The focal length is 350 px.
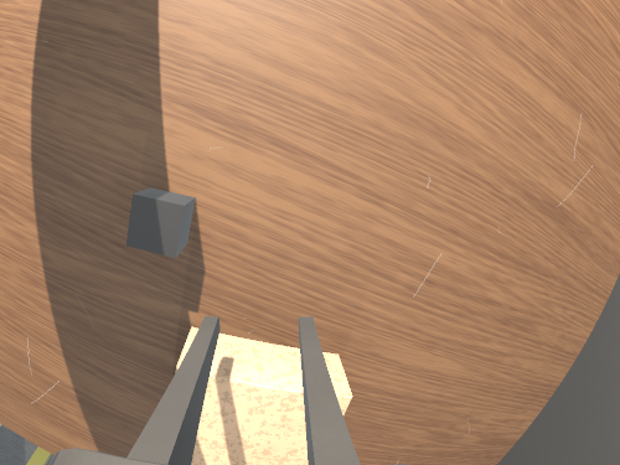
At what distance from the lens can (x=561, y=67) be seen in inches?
7.39

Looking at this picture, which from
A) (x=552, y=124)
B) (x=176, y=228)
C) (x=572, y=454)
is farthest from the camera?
(x=572, y=454)

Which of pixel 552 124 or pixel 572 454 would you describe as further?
pixel 572 454

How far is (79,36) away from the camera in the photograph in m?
0.148

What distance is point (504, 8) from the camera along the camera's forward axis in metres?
0.174

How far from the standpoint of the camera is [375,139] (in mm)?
185

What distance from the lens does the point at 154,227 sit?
156 mm

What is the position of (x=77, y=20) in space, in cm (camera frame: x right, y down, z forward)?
(-13.4, -12.4, 14.5)

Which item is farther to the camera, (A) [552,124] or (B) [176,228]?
(A) [552,124]

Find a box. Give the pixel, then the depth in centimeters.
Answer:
(257, 407), 16.7 centimeters

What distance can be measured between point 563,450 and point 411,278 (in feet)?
1.276

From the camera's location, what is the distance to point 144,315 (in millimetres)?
193

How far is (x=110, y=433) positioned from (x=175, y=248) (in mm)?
188

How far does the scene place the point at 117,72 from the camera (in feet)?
0.517

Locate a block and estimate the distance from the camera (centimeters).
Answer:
(160,221), 15.5 centimeters

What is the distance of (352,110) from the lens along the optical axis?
18.0 centimetres

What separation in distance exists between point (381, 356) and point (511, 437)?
0.206m

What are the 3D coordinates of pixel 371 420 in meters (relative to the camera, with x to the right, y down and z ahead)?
(0.048, 0.141, 0.234)

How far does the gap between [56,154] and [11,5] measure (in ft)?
0.382
